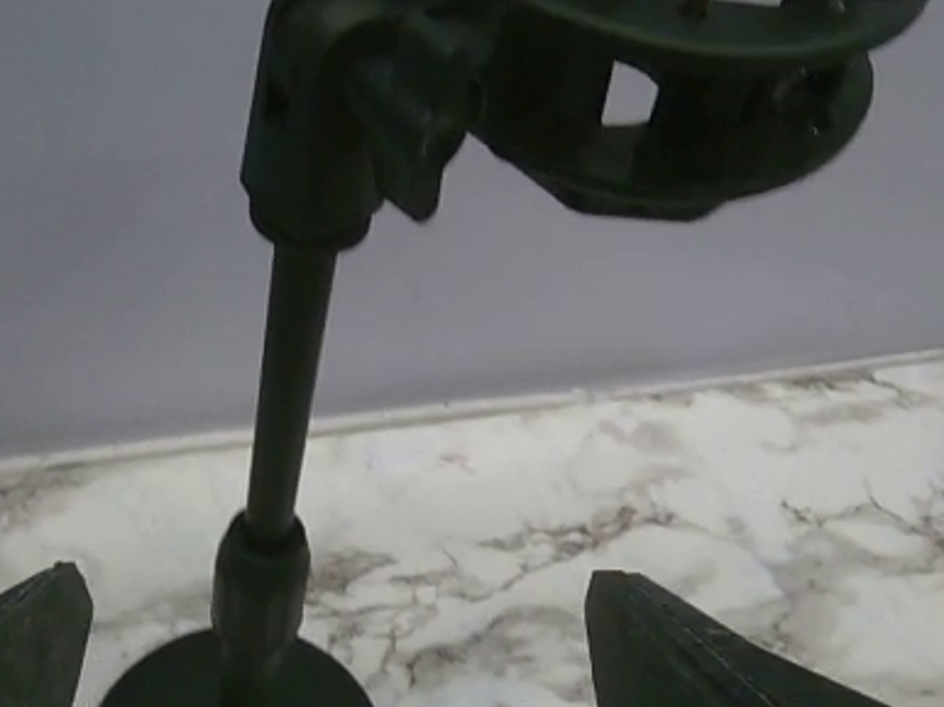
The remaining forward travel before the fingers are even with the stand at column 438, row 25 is 46 millimetres.
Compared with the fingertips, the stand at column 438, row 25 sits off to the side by 14 millimetres right.
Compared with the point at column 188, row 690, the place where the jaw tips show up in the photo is higher.
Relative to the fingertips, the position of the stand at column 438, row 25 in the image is higher.
